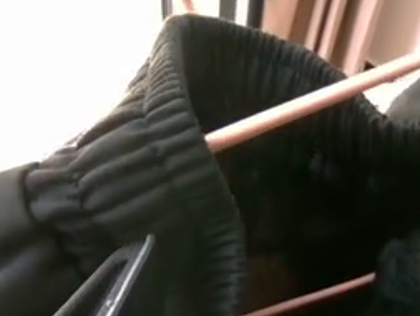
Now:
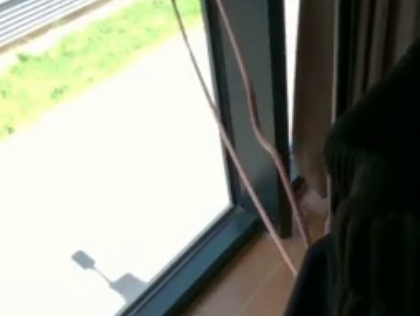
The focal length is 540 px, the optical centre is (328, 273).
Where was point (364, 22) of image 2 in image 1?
out of view
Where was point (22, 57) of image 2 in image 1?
out of view
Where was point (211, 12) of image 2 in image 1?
out of view
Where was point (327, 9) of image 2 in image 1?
out of view
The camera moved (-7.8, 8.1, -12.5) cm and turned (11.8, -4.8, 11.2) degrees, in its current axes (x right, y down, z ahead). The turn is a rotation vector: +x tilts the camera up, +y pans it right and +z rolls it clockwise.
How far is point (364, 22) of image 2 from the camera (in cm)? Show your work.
In image 1: out of view, so can't triangulate
Depth ≈ 161.9 cm
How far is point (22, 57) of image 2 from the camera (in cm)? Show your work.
In image 1: out of view, so can't triangulate
Depth ≈ 109.6 cm
